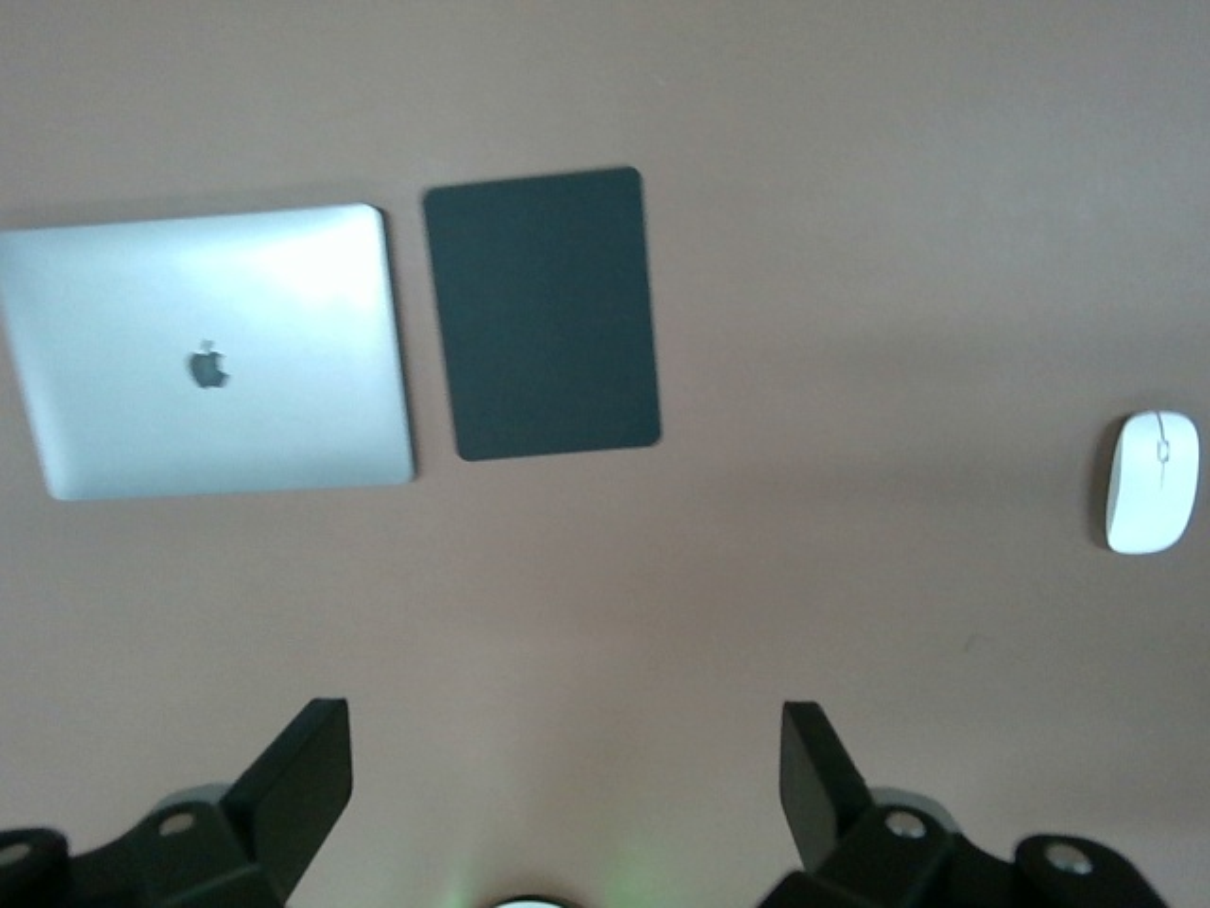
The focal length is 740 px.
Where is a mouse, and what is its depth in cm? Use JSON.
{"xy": [1152, 481], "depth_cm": 54.9}
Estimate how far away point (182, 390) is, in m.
0.574
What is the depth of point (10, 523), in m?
0.607
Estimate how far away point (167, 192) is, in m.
0.541
